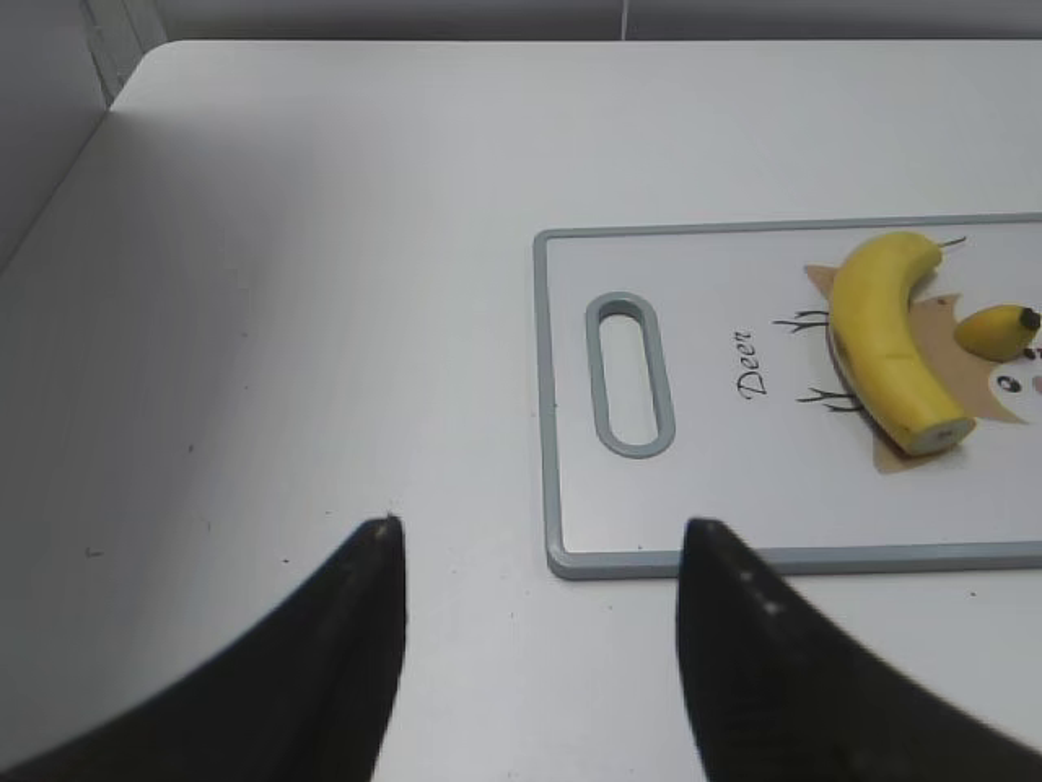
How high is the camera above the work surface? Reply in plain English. The camera is 33.5 cm above the work surface.
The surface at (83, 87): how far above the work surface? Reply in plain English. Relative to the work surface, the height of the surface at (83, 87) is 2.6 cm.
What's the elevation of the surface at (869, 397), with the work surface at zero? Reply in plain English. Measured up from the work surface, the surface at (869, 397) is at 2.2 cm.
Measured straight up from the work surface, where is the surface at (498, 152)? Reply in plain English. Relative to the work surface, the height of the surface at (498, 152) is 0.0 cm.
